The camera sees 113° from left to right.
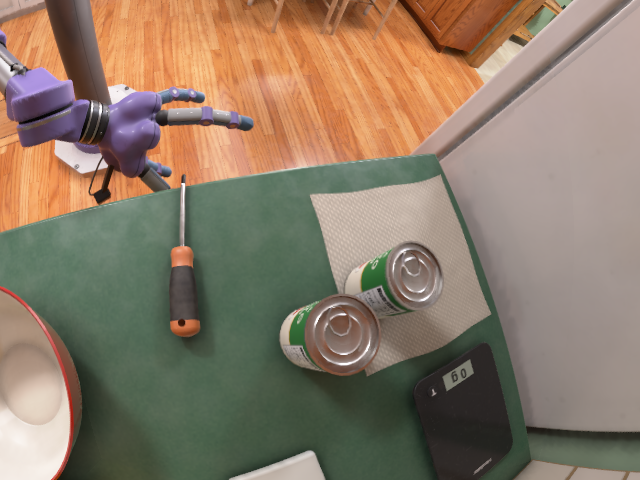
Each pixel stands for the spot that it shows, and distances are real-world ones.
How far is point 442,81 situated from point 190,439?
106.24 inches

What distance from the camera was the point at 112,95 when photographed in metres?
1.175

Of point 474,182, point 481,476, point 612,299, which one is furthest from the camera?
point 474,182

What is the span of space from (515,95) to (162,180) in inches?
23.05

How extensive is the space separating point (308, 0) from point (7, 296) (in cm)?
270.1

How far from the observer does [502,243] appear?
1.749 ft

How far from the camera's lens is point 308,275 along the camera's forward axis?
41.0 centimetres

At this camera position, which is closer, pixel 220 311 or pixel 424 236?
pixel 220 311

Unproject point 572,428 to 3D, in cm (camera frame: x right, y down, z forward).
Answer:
(47.8, 35.7, 40.5)

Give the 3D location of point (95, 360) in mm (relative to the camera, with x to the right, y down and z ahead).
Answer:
(-257, 138, 290)

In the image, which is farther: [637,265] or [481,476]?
[481,476]

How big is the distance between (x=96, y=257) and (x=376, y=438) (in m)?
0.423

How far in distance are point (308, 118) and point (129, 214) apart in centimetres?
145.0

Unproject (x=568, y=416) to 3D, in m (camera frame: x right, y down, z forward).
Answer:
(0.467, 0.332, 0.416)

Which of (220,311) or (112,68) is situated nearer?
(220,311)

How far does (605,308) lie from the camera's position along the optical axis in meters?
0.354

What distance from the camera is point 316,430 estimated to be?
1.146 feet

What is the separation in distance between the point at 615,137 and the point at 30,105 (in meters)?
0.736

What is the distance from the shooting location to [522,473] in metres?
0.409

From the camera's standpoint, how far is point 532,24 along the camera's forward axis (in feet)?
11.849

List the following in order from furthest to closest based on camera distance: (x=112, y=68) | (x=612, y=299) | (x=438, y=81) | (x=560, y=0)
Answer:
(x=560, y=0) > (x=438, y=81) > (x=112, y=68) > (x=612, y=299)

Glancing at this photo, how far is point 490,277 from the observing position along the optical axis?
0.573 metres

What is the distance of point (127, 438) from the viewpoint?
0.897 feet
